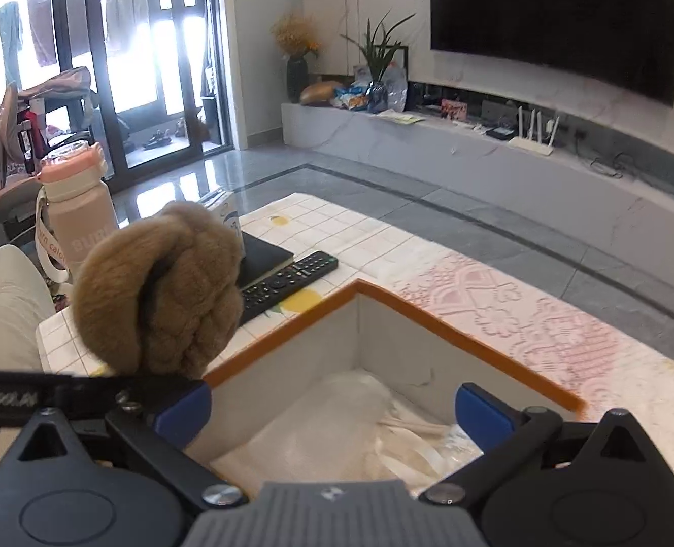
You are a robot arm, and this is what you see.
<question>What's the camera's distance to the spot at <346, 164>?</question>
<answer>7 ft.</answer>
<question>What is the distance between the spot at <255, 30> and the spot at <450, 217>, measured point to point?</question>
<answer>6 ft.</answer>
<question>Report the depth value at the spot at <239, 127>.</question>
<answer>8 ft.</answer>
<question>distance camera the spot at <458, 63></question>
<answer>5 ft.</answer>
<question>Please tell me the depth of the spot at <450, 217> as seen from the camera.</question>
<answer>5 ft.</answer>
